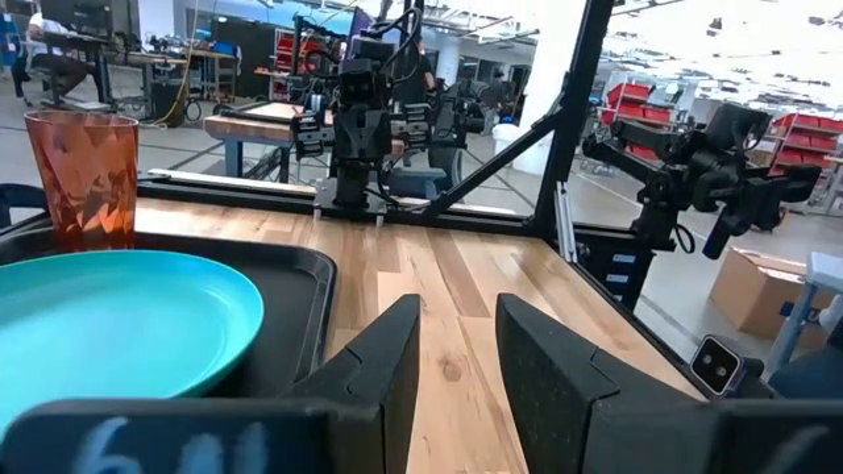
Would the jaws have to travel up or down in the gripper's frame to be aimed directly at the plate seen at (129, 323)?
Down
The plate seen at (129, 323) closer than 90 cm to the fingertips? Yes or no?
Yes
